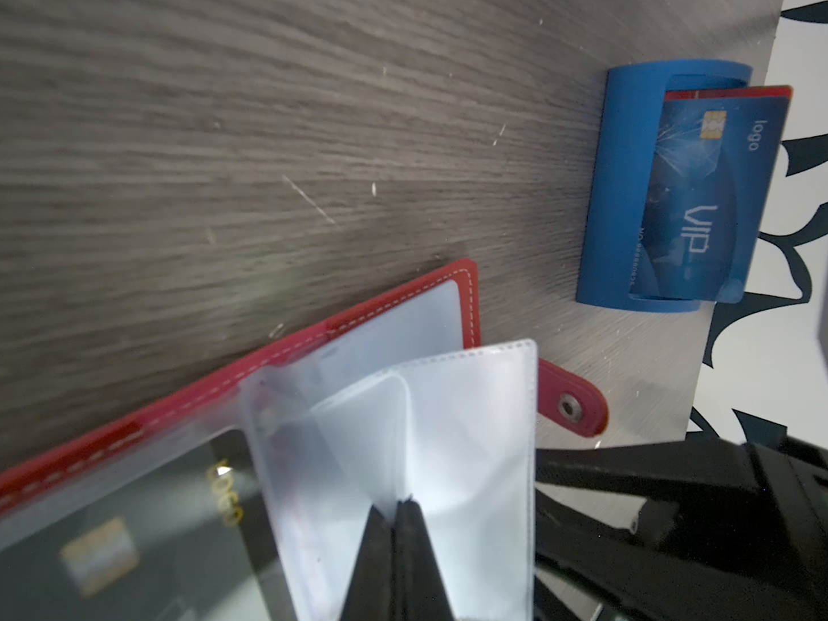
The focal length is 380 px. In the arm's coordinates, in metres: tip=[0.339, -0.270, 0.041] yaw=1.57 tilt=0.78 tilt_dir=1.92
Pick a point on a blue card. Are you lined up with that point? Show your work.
Blue card: pixel (700, 206)
Where the gripper would land if it went straight down: (333, 488)
Error right in the image ≈ 0.172 m
Error up in the image ≈ 0.076 m
Image right, in the arm's axes = (cos(yaw), sin(yaw)) = (cos(1.57), sin(1.57)) = (0.001, 1.000)
Image up, in the arm's axes = (-sin(yaw), cos(yaw)) = (-1.000, 0.001)
Move = error right × image right + error up × image up = 0.172 × (0.001, 1.000) + 0.076 × (-1.000, 0.001) = (-0.076, 0.172) m
New position = tip + move = (0.339, -0.270) + (-0.076, 0.172) = (0.263, -0.098) m
Length of the move = √((-0.076)² + 0.172²) = 0.188 m
Lined up (within 0.02 m)? 0.188 ≥ 0.02, so no
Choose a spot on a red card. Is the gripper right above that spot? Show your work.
Red card: pixel (730, 92)
Where the gripper would land if it went straight down: (333, 488)
Error right in the image ≈ 0.175 m
Error up in the image ≈ 0.120 m
Image right, in the arm's axes = (cos(yaw), sin(yaw)) = (cos(1.57), sin(1.57)) = (0.001, 1.000)
Image up, in the arm's axes = (-sin(yaw), cos(yaw)) = (-1.000, 0.001)
Move = error right × image right + error up × image up = 0.175 × (0.001, 1.000) + 0.120 × (-1.000, 0.001) = (-0.120, 0.175) m
New position = tip + move = (0.339, -0.270) + (-0.120, 0.175) = (0.219, -0.095) m
Length of the move = √((-0.120)² + 0.175²) = 0.212 m
Lined up (within 0.02 m)? 0.212 ≥ 0.02, so no
